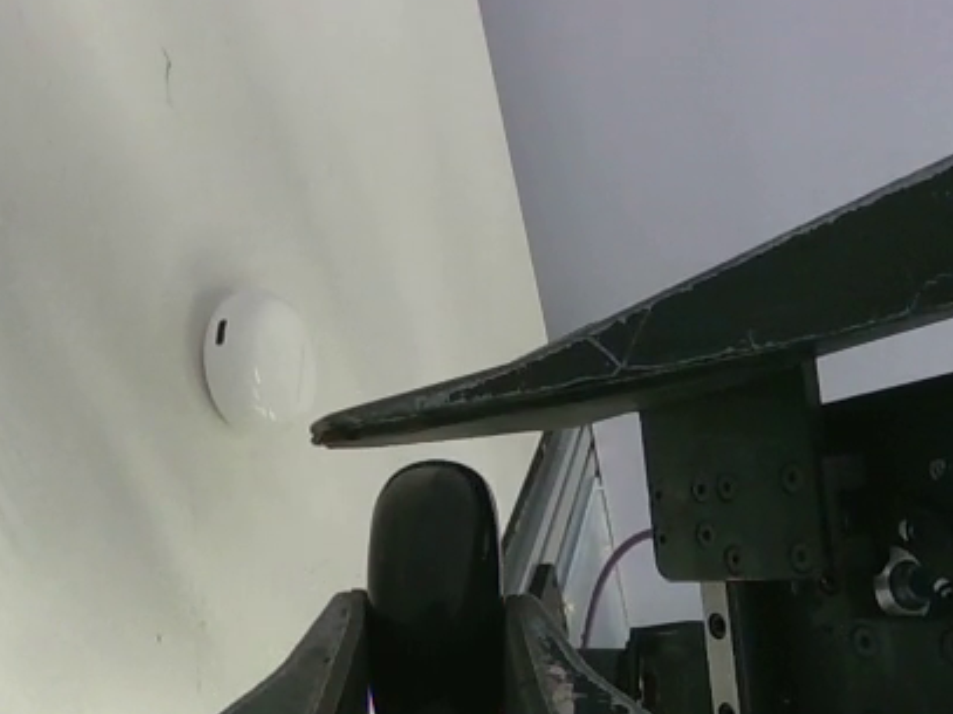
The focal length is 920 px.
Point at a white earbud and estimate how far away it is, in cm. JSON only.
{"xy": [256, 352], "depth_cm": 29.0}
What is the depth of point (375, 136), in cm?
42.6
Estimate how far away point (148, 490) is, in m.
0.264
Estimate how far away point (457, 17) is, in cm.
54.5
